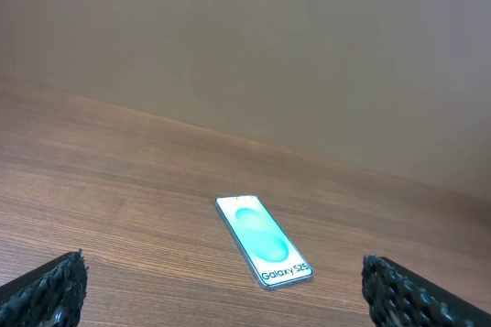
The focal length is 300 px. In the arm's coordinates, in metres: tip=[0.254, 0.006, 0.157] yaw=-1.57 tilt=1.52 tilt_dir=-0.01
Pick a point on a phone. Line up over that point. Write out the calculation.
Phone: pixel (279, 266)
Where the gripper would land: below the image
Gap right in the image ≈ 0.104 m
Gap up in the image ≈ 0.168 m
Image right, in the arm's axes = (cos(yaw), sin(yaw)) = (cos(-1.57), sin(-1.57)) = (0.001, -1.000)
Image up, in the arm's axes = (-sin(yaw), cos(yaw)) = (1.000, 0.001)
Move = gap right · image right + gap up · image up = 0.104 · (0.001, -1.000) + 0.168 · (1.000, 0.001) = (0.168, -0.104) m
Target = tip + move = (0.254, 0.006) + (0.168, -0.104) = (0.422, -0.098) m
Length of the move = √(0.168² + (-0.104)²) = 0.198 m
Lined up to begin with (within 0.02 m)? 0.198 ≥ 0.02, so no
